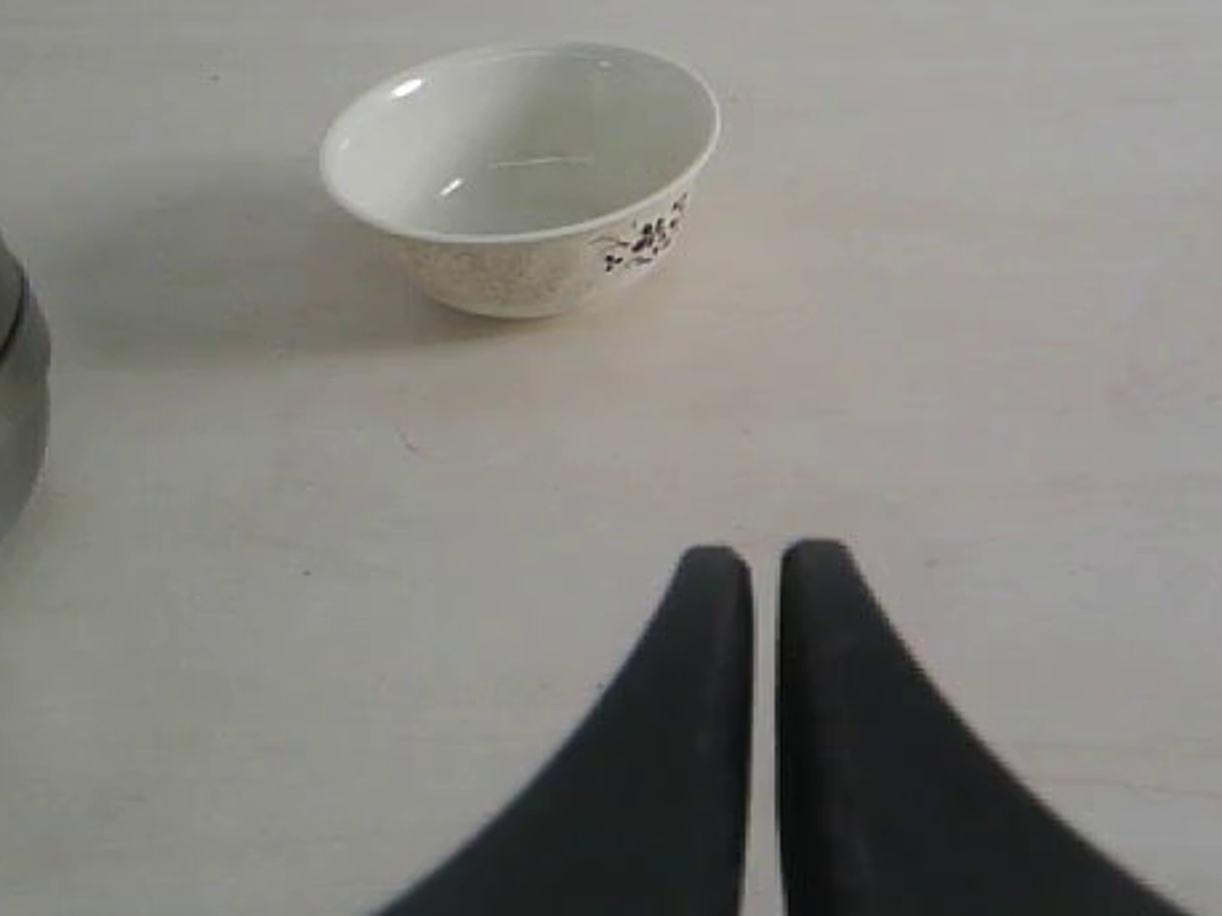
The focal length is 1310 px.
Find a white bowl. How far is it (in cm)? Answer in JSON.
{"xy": [528, 174], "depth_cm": 47.3}
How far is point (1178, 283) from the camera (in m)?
0.437
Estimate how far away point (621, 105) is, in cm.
46.1
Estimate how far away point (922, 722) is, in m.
0.085
